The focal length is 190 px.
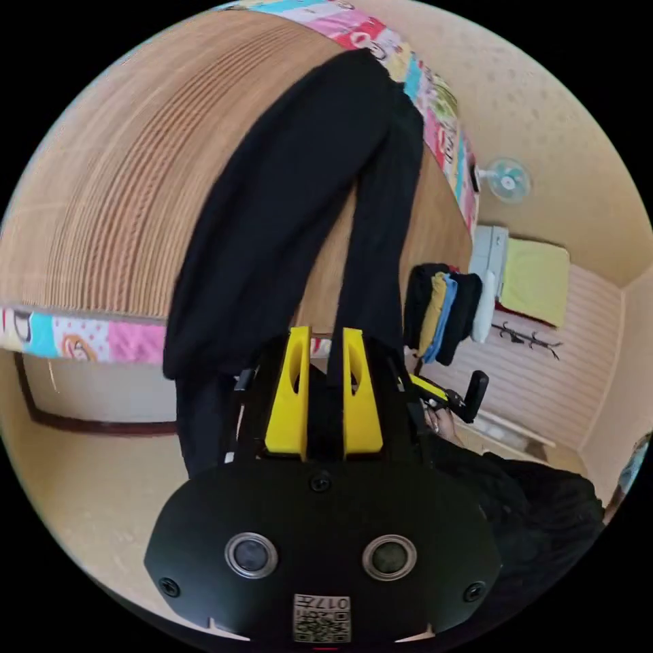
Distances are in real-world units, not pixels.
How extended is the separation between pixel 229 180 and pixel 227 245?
10.1cm

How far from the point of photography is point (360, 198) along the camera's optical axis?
381mm

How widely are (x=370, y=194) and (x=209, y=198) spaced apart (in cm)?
34.4

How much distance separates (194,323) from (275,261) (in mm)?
166

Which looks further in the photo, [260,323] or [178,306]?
[260,323]

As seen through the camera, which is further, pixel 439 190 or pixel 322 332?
pixel 439 190

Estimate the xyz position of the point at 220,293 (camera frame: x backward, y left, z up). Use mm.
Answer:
(-263, 167, 61)

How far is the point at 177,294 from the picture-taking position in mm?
227

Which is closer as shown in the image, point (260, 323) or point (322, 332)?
point (260, 323)

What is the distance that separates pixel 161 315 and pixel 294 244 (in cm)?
25.9

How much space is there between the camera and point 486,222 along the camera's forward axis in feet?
6.091

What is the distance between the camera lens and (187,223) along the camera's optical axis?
0.719 ft

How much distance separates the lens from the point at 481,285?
2.279 feet

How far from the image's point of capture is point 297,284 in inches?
14.08

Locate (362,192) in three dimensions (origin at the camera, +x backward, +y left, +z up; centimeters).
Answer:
(-37.4, -7.7, 32.6)

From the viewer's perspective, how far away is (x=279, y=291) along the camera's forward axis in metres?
0.341

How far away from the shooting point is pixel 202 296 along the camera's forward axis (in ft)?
0.824
